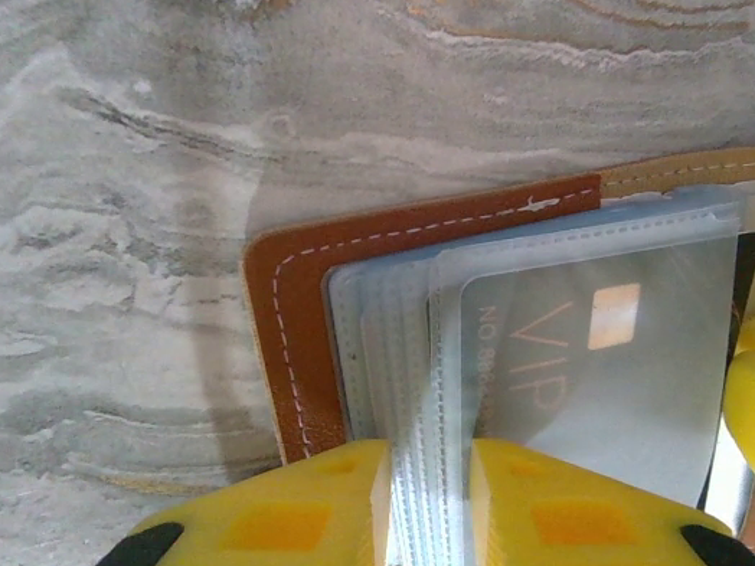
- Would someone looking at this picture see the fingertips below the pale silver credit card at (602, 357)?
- Yes.
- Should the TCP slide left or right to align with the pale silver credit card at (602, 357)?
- Easy: right.
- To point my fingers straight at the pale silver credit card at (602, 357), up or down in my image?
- Up, as the camera sees it.
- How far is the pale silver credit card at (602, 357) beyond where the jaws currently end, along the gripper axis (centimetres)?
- Around 0.7 cm to go.
